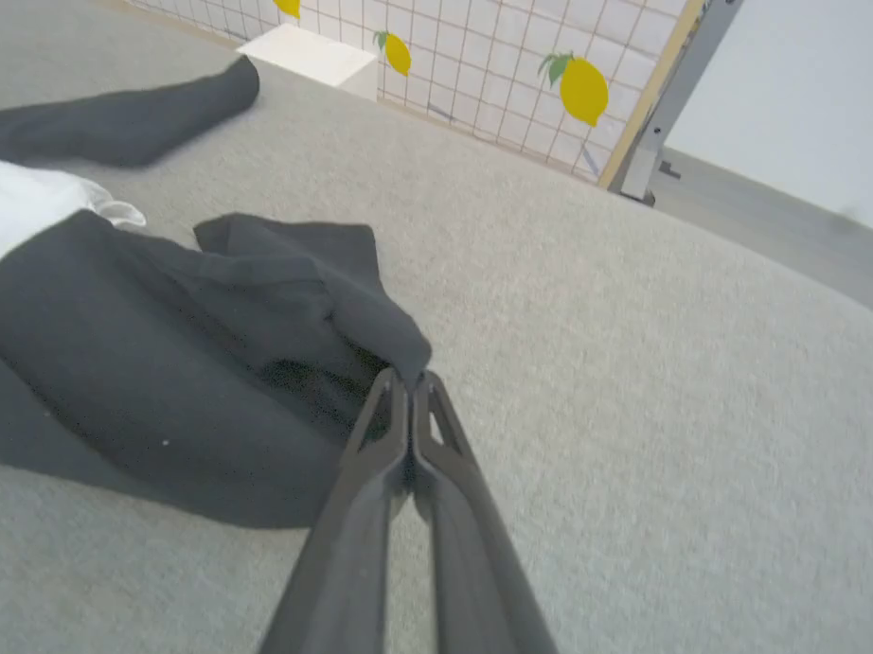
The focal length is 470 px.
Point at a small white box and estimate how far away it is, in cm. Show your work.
Pixel: (292, 48)
Opposite edges: (259, 36), (377, 79)
Span in the image = √((377 - 259)² + (79 - 36)²) = 126 px
Actual span ≈ 24.5 cm
Distance from the camera = focal length × actual span / span in the image = 470 × 24.5 / 126 = 91.4 cm
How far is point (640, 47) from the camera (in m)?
0.66
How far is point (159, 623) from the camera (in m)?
0.17
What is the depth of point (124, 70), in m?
0.38
